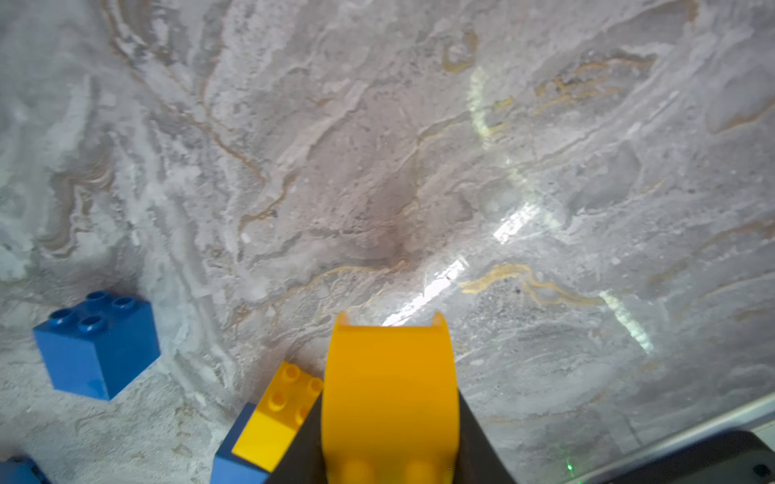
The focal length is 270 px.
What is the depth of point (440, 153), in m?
0.116
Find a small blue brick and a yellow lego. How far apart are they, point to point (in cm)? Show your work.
Small blue brick: pixel (98, 341), depth ≈ 13.2 cm
Yellow lego: pixel (294, 389), depth ≈ 15.2 cm
Difference in the image plane ≈ 9.5 cm
Depth difference = 15.2 - 13.2 = 2.0 cm
Straight-line distance = √(difference in the image plane² + depth difference²) = √(9.5² + 2.0²) = 9.7 cm
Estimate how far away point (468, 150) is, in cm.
11.5
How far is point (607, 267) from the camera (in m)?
0.126
